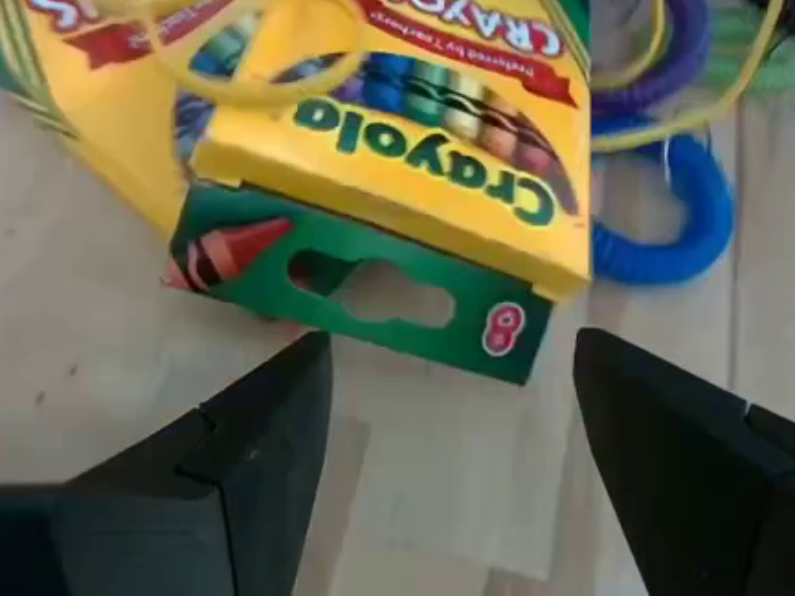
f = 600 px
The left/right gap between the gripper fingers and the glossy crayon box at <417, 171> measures 0.01 m to the left.
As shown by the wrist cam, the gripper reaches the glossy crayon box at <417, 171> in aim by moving up.
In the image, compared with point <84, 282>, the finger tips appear lower.
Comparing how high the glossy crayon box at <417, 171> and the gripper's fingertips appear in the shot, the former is higher.
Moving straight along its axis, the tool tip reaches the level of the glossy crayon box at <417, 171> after 0.01 m.
